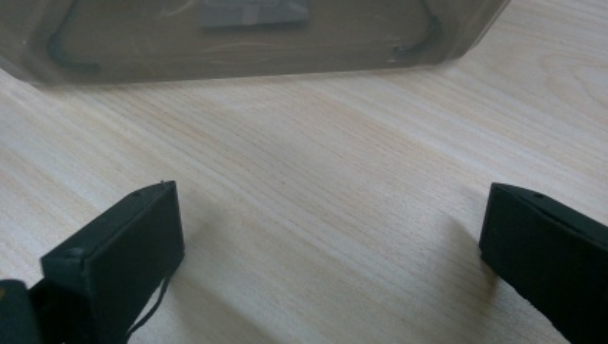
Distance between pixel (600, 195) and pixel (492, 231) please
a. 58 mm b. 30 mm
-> a. 58 mm
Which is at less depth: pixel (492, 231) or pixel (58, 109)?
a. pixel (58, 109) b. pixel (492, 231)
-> b. pixel (492, 231)
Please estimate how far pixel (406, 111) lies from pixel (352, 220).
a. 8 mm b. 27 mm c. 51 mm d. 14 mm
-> c. 51 mm
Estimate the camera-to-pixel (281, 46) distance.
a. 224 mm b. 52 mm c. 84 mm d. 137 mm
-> d. 137 mm
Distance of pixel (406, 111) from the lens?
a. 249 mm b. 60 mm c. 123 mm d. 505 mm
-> c. 123 mm
